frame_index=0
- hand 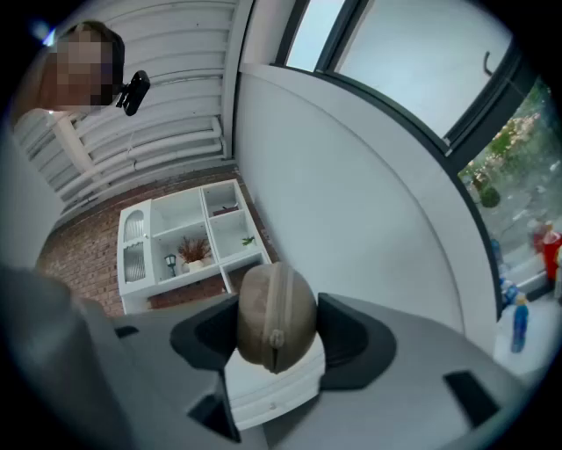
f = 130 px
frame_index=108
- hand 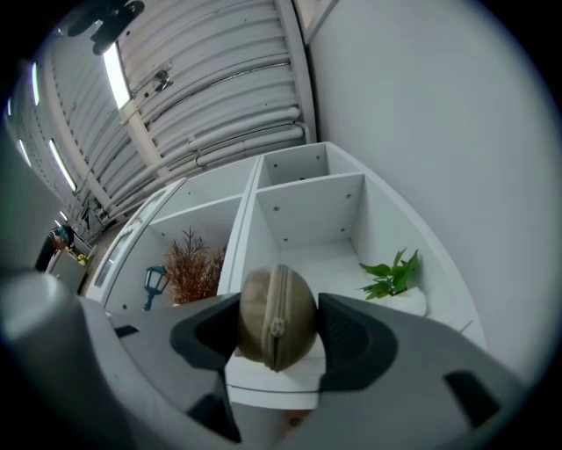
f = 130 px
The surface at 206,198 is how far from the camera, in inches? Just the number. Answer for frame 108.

25.3

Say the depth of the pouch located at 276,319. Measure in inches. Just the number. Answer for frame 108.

2.5

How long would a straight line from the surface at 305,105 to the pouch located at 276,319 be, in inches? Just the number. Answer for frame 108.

59.2

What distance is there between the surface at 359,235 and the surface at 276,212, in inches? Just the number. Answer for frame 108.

9.8

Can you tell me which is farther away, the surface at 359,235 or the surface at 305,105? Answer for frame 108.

surface at 305,105

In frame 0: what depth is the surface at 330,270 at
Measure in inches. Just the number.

23.6

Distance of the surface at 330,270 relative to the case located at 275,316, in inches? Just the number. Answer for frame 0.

23.4

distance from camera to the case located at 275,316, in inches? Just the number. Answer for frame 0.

3.0

